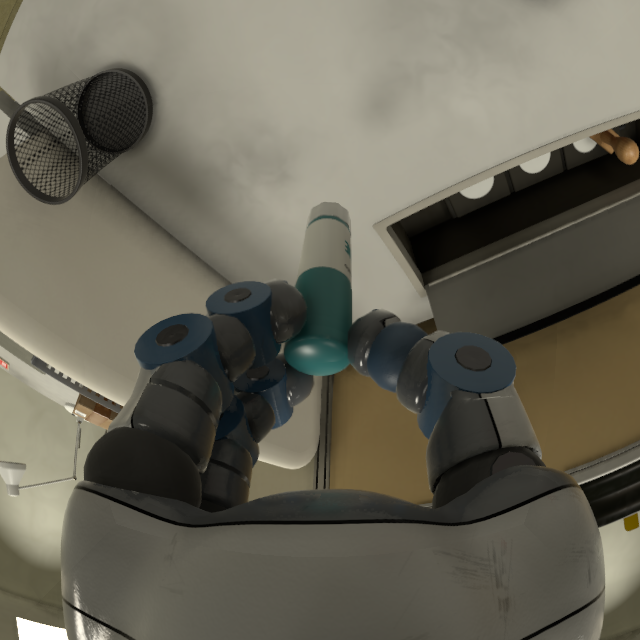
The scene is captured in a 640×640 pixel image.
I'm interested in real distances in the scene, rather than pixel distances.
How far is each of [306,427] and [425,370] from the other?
12.34 inches

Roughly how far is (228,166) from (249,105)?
59mm

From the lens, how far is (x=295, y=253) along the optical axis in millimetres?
308

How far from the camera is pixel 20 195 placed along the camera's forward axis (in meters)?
0.149

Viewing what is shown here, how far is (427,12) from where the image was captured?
0.121 meters

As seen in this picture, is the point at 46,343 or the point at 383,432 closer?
the point at 46,343

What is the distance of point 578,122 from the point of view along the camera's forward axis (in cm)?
15.7

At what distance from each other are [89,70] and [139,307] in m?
0.228

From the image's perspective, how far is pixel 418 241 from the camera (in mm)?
395

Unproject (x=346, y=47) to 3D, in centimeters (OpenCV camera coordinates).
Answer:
(1.9, -19.3, 15.1)

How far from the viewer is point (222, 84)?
173 mm

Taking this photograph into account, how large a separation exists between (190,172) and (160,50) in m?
0.118

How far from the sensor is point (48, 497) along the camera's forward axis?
1824 millimetres

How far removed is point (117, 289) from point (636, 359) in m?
0.513

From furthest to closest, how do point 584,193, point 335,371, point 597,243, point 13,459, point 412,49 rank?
point 13,459 > point 584,193 > point 597,243 > point 412,49 > point 335,371

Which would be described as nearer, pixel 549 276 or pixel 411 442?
pixel 549 276

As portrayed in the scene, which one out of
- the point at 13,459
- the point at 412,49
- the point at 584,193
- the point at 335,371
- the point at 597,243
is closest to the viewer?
the point at 335,371

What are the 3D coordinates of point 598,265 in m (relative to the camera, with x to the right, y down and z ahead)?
(0.284, -0.056, 0.212)

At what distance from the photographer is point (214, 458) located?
0.075 metres

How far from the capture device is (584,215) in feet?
0.780

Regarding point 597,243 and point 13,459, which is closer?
point 597,243

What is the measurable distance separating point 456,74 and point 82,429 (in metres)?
3.898

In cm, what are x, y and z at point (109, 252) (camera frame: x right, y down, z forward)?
(-19.0, -6.1, 22.2)
